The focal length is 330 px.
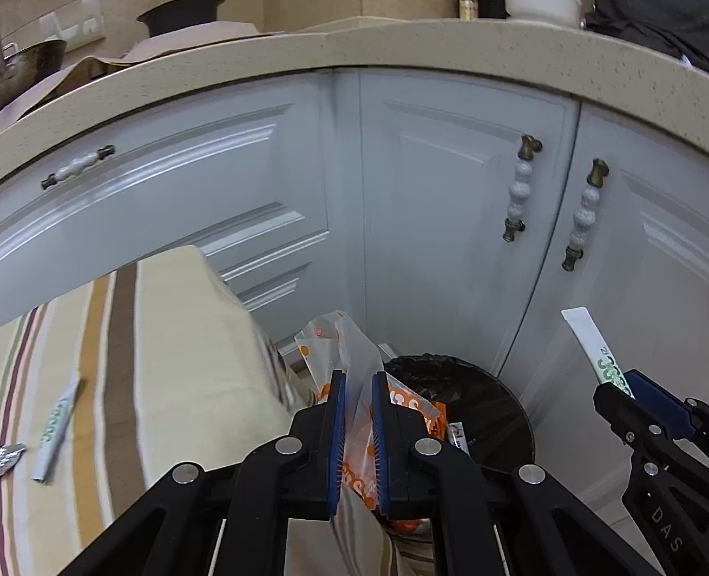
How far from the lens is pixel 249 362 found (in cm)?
21.2

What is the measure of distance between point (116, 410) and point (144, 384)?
29mm

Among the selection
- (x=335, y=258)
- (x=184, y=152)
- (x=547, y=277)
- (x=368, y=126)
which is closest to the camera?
(x=547, y=277)

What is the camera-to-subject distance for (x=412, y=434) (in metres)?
0.08

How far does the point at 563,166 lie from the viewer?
0.26 metres

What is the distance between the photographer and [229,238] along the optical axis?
535 mm

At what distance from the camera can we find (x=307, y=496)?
61 millimetres

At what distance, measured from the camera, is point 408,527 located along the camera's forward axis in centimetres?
32.4

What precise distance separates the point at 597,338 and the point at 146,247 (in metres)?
0.55

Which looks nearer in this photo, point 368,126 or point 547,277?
point 547,277

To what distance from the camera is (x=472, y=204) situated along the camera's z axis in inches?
14.99

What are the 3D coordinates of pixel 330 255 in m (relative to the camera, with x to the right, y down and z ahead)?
(-0.050, -0.068, 0.686)

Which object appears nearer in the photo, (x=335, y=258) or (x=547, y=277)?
(x=547, y=277)

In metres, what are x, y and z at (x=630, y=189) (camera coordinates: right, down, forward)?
(0.244, -0.091, 0.211)

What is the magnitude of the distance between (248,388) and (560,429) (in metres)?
0.43

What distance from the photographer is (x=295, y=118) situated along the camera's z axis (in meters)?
0.48

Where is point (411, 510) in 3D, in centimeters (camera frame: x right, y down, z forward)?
(1.2, 4.8, 6.0)

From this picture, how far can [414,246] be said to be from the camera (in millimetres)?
513

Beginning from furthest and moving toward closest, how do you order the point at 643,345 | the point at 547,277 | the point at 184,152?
the point at 184,152 → the point at 547,277 → the point at 643,345

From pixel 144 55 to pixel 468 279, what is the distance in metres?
0.57

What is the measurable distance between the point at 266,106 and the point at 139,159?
20.4 cm

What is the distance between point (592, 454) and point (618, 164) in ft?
1.25

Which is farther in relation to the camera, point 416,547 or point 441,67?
point 416,547
